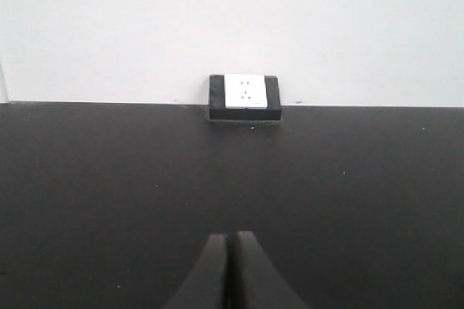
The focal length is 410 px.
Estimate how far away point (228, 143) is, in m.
0.732
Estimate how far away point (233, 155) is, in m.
0.693
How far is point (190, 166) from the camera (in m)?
0.651
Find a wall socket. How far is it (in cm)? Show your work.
Position in the image: (245, 92)
Endpoints: (224, 91), (266, 91)
Apparent span = 266 - 224 = 42 px
True span ≈ 8.6 cm
Depth = focal length * true span / apparent span = 410 * 8.6 / 42 = 84.0 cm
